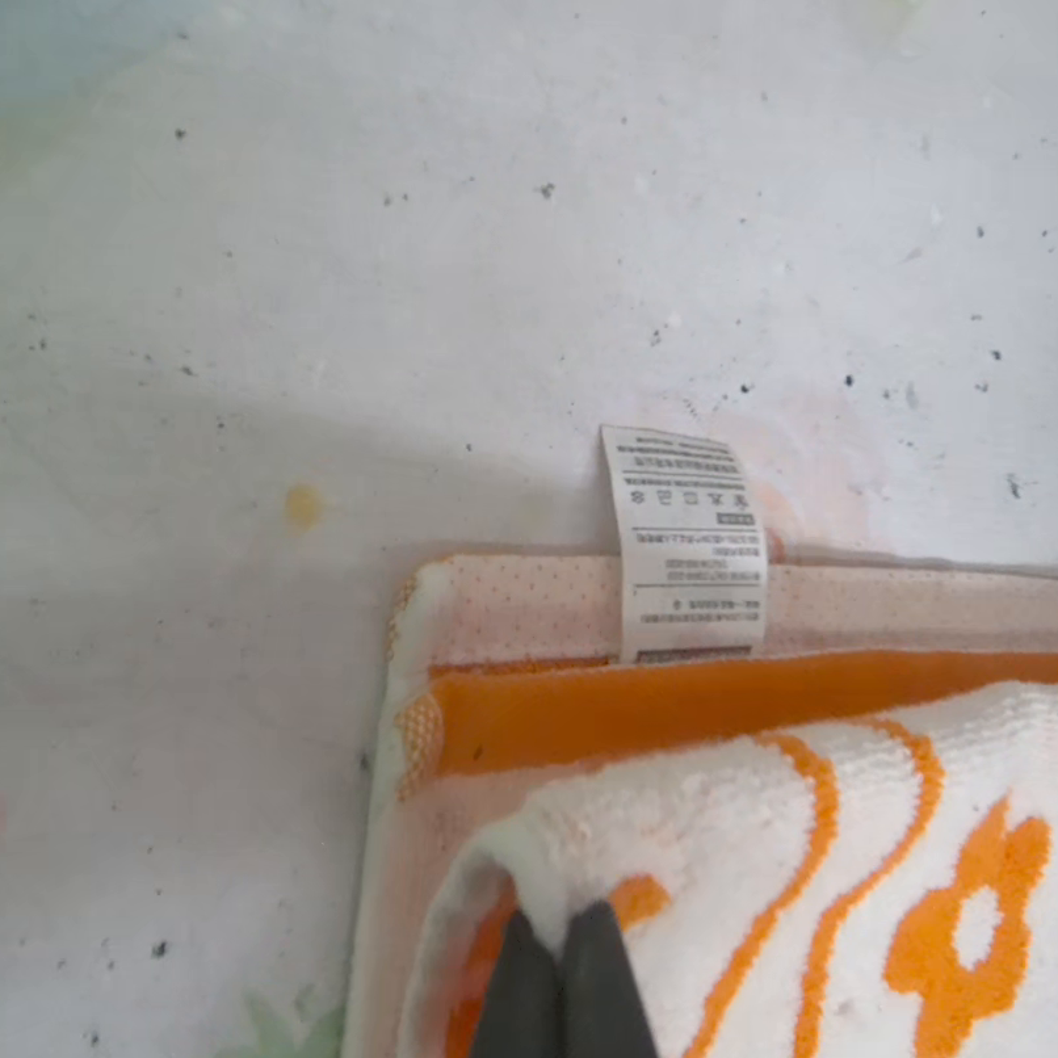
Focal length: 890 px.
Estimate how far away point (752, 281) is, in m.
0.18
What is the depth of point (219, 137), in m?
0.14
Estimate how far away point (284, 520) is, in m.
0.14
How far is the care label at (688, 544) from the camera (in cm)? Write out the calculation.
Real size ≈ 3.9 cm
Edge pixels: (679, 435), (699, 656)
Apparent size = sqrt((699 - 679)^2 + (656 - 435)^2) = 222 px
Distance from the camera = focal length * real size / apparent size = 890 * 3.9 / 222 = 15.6 cm
